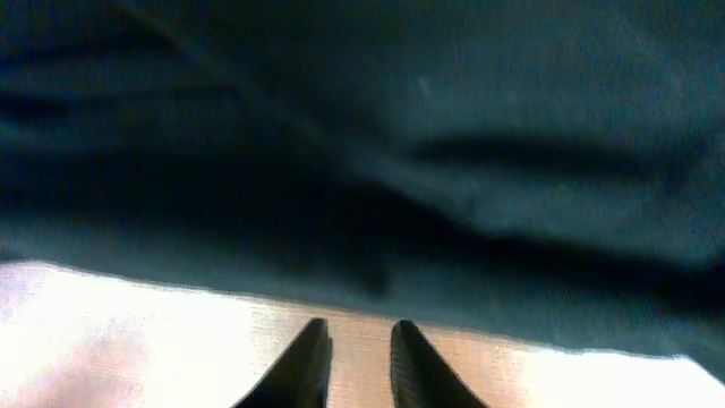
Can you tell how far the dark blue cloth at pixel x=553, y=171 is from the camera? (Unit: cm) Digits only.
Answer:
11.5
